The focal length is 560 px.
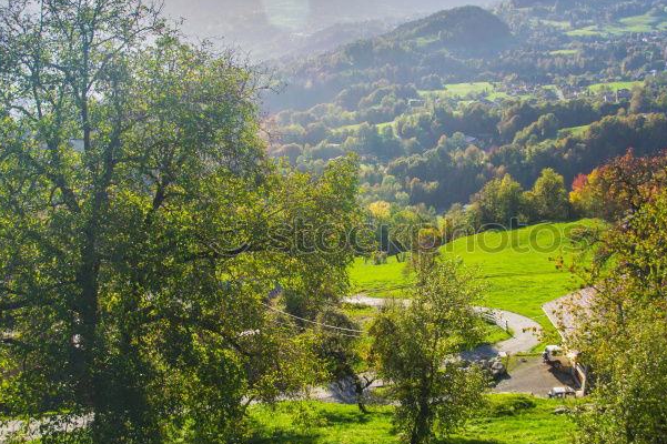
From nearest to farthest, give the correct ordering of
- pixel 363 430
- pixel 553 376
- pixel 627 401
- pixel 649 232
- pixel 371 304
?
pixel 627 401 < pixel 649 232 < pixel 363 430 < pixel 553 376 < pixel 371 304

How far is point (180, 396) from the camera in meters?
16.9

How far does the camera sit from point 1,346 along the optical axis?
16.3 meters

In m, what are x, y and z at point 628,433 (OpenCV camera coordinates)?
(6.84, 4.91, 12.21)

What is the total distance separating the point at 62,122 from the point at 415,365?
1206 cm

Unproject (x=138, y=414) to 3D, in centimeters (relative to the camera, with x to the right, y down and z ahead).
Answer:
(-490, 493, 1490)

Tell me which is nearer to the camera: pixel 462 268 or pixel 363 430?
pixel 462 268

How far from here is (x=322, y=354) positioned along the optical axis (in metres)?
35.0

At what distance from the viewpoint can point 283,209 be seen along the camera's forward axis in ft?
58.8

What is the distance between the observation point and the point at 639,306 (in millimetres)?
17441

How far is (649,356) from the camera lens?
12.8 m

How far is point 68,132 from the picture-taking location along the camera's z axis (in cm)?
1716

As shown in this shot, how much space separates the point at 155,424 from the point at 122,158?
7247mm

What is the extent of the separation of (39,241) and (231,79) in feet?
22.9

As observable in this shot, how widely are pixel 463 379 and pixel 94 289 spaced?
34.7 feet

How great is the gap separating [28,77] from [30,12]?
1.95 m

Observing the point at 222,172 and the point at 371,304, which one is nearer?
the point at 222,172

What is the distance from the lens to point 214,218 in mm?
17041

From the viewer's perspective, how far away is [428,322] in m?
15.8

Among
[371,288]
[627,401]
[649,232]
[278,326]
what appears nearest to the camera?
[627,401]

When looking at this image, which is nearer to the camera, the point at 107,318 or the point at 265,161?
the point at 107,318

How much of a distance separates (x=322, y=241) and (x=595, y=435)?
9.55 m

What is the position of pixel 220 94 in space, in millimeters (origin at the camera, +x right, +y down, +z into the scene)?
(-3280, -3749, 17442)
